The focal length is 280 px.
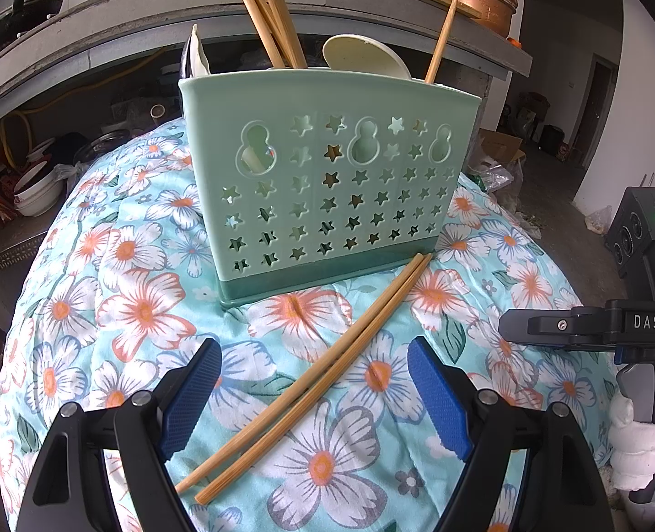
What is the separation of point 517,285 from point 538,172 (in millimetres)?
2928

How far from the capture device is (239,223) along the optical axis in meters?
0.148

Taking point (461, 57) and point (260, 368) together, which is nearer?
point (260, 368)

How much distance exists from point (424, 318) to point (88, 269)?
10.26 inches

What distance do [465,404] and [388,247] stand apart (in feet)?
0.492

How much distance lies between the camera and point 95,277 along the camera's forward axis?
15.9cm

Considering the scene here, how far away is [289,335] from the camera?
0.169m

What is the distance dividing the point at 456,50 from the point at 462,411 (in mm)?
681

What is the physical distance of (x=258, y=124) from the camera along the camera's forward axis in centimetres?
11.3

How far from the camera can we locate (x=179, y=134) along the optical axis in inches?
12.95

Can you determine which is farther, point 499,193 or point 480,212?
point 499,193

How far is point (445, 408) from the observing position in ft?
0.252

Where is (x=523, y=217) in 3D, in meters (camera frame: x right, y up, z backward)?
(1.176, 0.291, -1.370)

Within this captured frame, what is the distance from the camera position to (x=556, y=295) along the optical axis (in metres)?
0.220

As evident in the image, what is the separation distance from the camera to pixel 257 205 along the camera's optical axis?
5.67 inches

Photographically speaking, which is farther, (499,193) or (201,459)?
(499,193)

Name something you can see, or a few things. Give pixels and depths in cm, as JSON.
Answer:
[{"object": "floral-cloth counter", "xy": [122, 271], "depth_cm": 16.7}, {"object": "perforated green plastic holder", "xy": [327, 184], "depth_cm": 15.2}]

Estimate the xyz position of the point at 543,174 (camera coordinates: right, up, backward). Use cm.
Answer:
(224.0, 94.2, -214.7)
